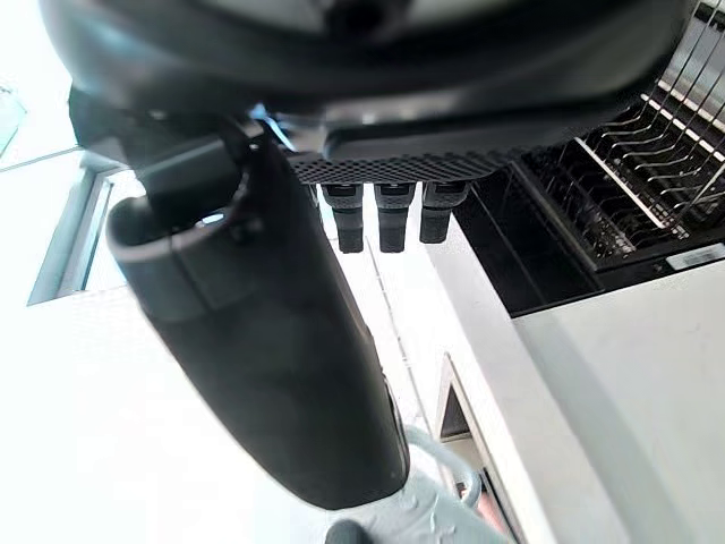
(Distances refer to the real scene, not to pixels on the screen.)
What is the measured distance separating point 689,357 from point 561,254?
129mm

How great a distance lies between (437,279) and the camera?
299mm

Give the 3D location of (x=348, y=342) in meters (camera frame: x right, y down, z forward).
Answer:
(-0.004, 0.012, 0.064)

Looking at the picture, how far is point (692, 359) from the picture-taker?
0.861 ft

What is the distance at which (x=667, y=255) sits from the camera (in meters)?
0.322

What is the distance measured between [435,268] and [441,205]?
0.169 m

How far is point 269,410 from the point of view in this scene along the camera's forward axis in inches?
2.41

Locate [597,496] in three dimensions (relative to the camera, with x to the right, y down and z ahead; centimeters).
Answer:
(13.4, 12.8, 19.9)

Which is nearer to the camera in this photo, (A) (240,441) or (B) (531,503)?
(A) (240,441)

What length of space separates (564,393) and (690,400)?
3.47 inches

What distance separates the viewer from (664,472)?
224 millimetres

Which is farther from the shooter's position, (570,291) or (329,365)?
(570,291)

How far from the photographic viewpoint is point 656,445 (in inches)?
9.16

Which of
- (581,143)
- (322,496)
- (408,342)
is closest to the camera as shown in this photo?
(322,496)

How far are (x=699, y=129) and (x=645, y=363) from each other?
326 mm

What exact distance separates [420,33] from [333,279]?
0.125 ft

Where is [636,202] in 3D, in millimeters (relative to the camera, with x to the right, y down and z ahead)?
(294, -83, 375)

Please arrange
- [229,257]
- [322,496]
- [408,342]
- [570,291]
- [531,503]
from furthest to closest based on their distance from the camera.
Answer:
[408,342] → [570,291] → [531,503] → [322,496] → [229,257]

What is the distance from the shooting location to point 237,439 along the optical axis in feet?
0.212

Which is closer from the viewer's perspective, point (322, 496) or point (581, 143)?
point (322, 496)

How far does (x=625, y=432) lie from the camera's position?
24.0 centimetres

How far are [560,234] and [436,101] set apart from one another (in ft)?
1.173

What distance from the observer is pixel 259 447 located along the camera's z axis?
0.214ft
